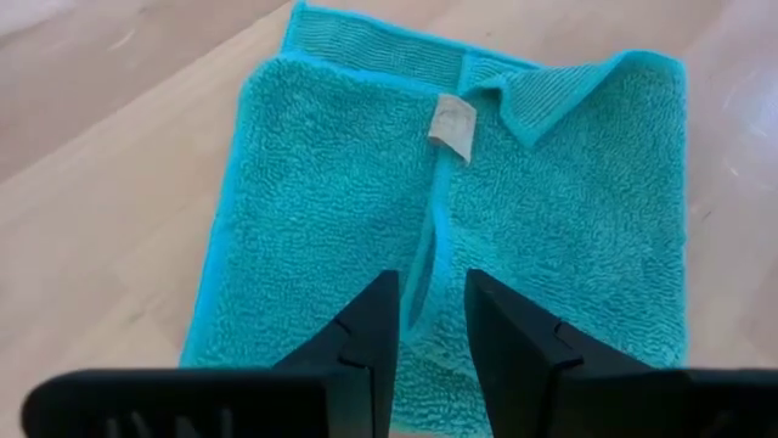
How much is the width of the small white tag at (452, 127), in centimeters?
1.8 centimeters
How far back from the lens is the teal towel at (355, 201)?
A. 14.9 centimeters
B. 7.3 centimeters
A.
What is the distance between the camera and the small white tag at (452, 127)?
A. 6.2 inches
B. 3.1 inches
A.
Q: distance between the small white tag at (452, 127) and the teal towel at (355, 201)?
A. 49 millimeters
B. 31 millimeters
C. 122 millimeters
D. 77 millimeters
A.
